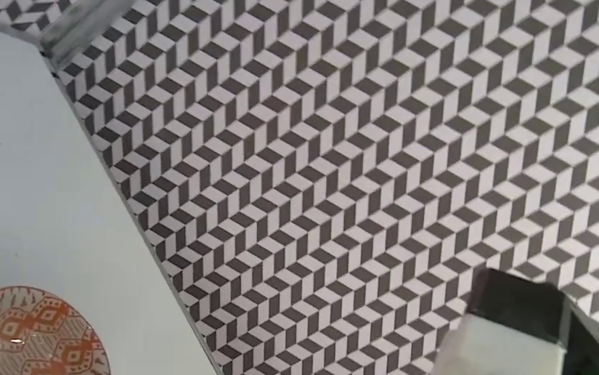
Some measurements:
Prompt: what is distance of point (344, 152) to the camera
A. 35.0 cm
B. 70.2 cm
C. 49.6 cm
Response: B

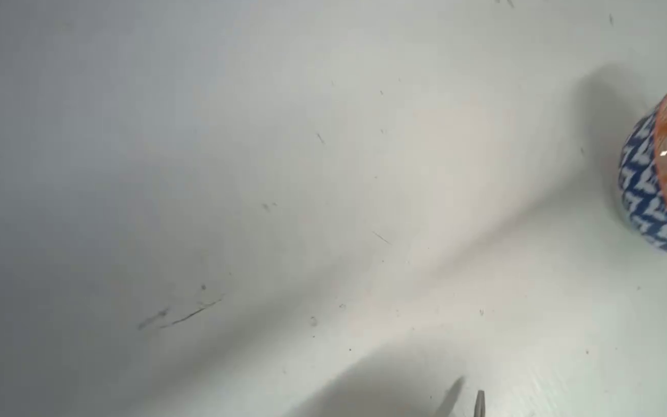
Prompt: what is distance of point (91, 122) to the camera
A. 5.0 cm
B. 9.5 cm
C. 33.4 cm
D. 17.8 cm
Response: D

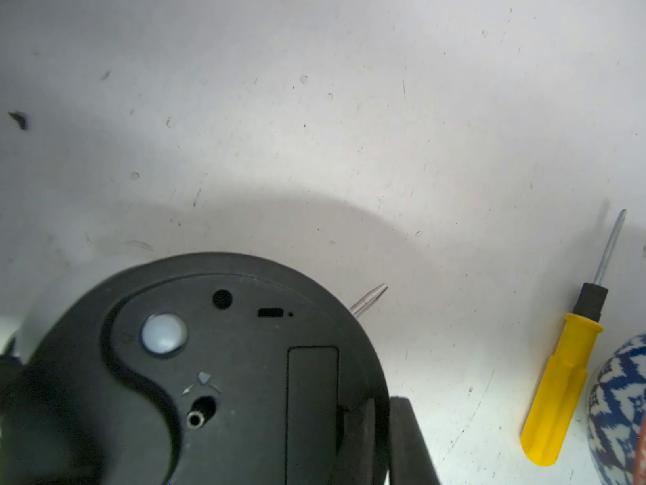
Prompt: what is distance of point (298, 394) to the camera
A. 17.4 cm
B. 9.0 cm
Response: B

